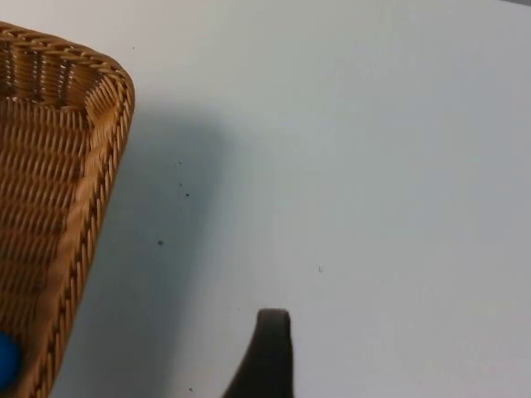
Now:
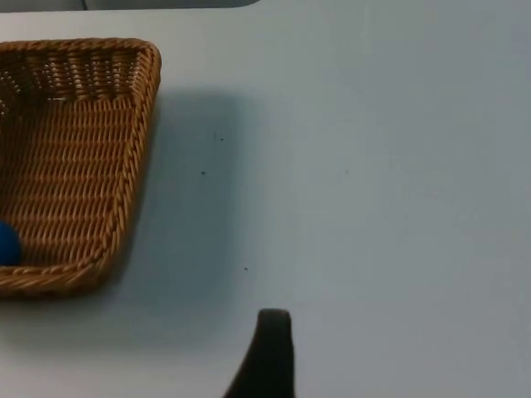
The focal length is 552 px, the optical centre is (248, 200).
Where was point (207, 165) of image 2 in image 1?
[166, 231]
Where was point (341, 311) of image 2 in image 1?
out of view
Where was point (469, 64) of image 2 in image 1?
[485, 131]
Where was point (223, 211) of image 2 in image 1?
[176, 302]
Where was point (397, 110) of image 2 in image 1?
[391, 188]
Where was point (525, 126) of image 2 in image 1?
[519, 241]
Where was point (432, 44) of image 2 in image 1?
[452, 89]
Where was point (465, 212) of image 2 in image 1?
[430, 349]
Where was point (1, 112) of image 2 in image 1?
out of view
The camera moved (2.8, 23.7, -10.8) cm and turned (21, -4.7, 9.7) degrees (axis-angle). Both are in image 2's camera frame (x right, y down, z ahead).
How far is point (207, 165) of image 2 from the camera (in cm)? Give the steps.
In image 1: (166, 231)
Lens distortion: small
Corrected for the turn = (166, 231) rotated by (-21, 4.7, -9.7) degrees = (232, 457)
Shift in y = 457 - 165 = 292 px
Pixels from centre = 457 - 200 = 257 px
Depth = (focal length * move down - pixels from centre * move ahead) / shift = (552 * 23.7 - 257 * (-10.8)) / 292 = (13082.4 - (-2775.6)) / 292 = 15858 / 292 = 54.3 cm
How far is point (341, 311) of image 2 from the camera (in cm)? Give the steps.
In image 1: out of view, so can't triangulate
Depth by eye ~ 43.0 cm
